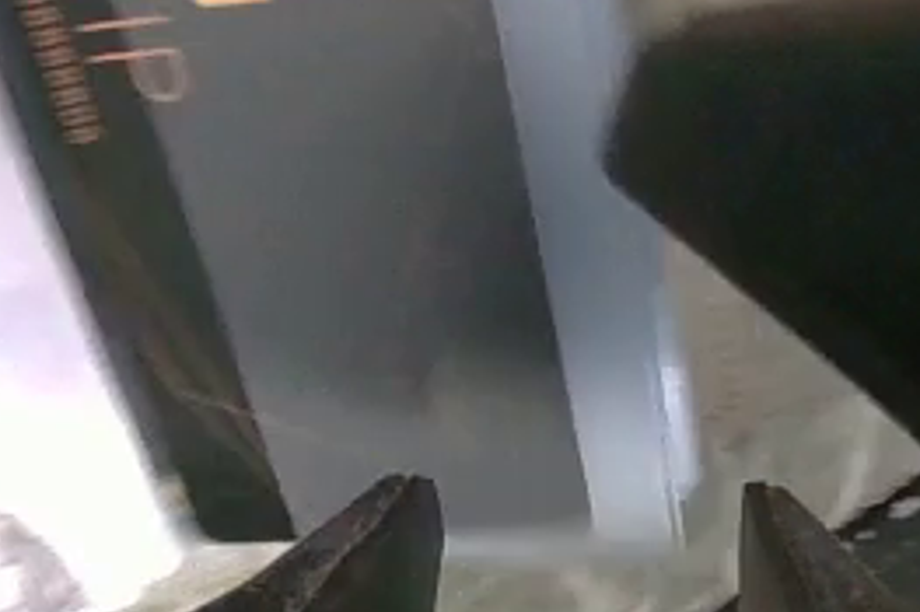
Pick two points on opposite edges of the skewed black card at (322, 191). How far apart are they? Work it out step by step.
Physical size: about 5.2 cm
Endpoints: (71, 240), (521, 154)
Size in the image = sqrt((521 - 71)^2 + (240 - 154)^2) = 458 px
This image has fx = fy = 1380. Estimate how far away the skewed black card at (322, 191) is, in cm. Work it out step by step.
Depth = focal length * physical size / size in the image = 1380 * 5.2 / 458 = 15.7 cm
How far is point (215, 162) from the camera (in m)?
0.155
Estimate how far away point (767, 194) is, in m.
0.085
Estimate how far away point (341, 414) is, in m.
0.174
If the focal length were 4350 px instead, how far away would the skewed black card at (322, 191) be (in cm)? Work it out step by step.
Depth = focal length * physical size / size in the image = 4350 * 5.2 / 458 = 49.4 cm
